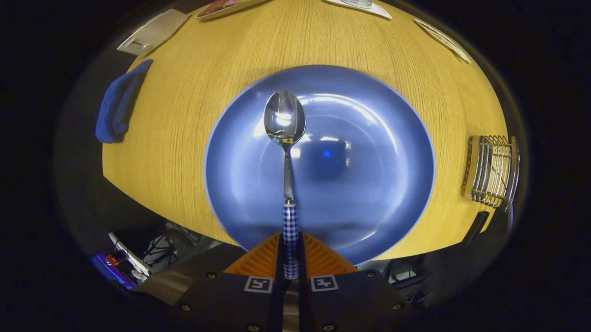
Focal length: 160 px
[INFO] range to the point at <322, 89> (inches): 5.2
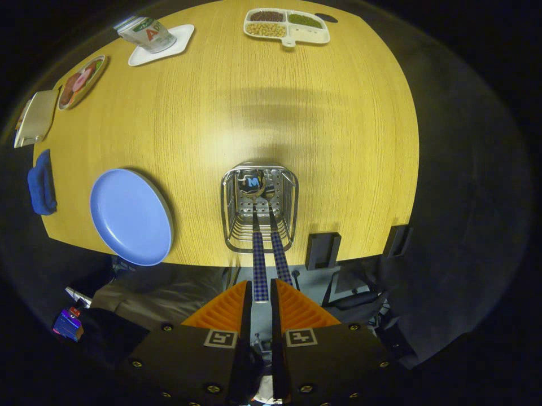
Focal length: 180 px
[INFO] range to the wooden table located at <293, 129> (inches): 10.0
